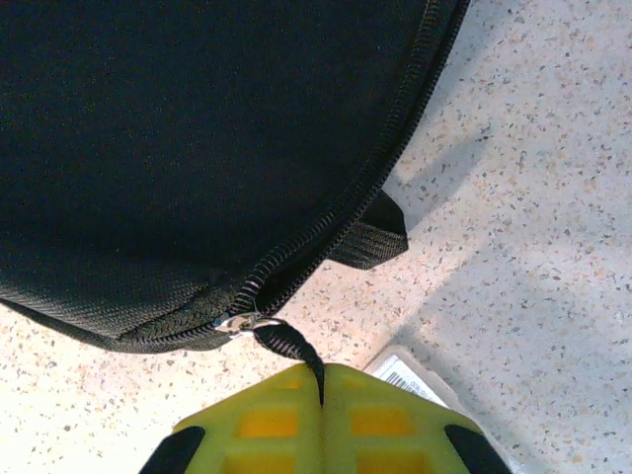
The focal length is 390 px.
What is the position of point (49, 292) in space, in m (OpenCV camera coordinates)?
(-0.068, 0.013, 0.097)

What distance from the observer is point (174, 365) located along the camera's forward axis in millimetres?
213

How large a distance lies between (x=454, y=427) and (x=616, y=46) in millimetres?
240

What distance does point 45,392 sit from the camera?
8.61 inches

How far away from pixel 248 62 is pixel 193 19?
0.105 feet

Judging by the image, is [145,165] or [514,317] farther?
[514,317]

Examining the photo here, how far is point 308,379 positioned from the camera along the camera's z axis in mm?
81

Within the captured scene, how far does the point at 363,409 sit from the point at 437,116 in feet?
0.595

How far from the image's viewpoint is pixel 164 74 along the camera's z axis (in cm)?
15.4

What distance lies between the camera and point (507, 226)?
20.3 cm

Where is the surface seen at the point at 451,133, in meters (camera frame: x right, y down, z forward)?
(0.073, -0.058, 0.210)

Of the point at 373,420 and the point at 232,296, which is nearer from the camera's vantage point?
the point at 373,420

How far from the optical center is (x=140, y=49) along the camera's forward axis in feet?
0.512

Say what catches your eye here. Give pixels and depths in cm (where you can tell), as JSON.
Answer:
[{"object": "bag", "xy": [198, 129], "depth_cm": 14.7}, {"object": "silver slider", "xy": [238, 322]}, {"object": "zip track", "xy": [346, 197]}]

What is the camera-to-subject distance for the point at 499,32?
0.694 ft

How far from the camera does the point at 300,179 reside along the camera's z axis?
0.143 meters

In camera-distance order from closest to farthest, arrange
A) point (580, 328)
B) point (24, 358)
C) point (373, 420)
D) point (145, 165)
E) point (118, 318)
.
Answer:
point (373, 420), point (118, 318), point (145, 165), point (580, 328), point (24, 358)

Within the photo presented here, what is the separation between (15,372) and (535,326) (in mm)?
290
